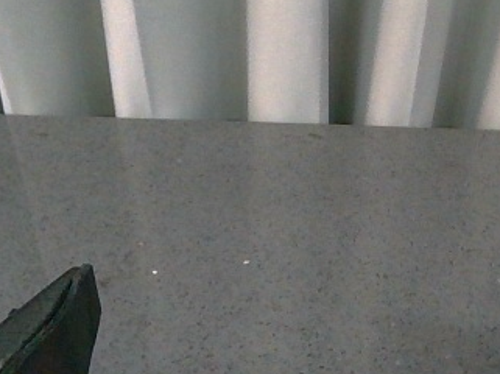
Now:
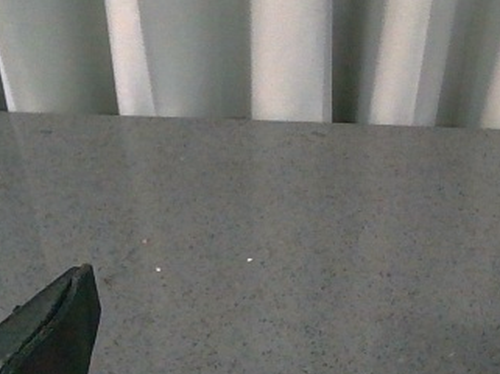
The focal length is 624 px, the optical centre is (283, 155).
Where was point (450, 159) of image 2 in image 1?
[448, 160]
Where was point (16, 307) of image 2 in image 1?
[12, 310]
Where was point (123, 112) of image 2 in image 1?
[120, 115]
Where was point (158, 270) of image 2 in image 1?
[154, 273]
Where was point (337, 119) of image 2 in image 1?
[334, 120]
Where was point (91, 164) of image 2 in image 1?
[87, 167]
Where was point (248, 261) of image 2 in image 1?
[245, 263]
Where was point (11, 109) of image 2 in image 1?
[8, 112]
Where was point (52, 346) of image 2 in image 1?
on the gripper
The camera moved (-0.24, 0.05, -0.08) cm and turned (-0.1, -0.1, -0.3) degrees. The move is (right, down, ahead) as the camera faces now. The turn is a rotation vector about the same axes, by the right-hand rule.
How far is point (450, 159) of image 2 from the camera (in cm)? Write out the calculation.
In image 1: (448, 160)
Lens distortion: small
Corrected for the turn = (448, 160) rotated by (0.1, 0.1, 0.3) degrees = (449, 160)
Parallax in x = 449 - 450 = -1 px, too small to triangulate
Depth by eye: about 62.1 cm
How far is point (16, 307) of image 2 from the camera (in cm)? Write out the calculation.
In image 1: (12, 310)
Lens distortion: small
Corrected for the turn = (12, 310) rotated by (0.1, 0.1, 0.3) degrees = (13, 307)
Parallax in x = 13 - 16 = -3 px, too small to triangulate
Depth by eye: about 43.7 cm
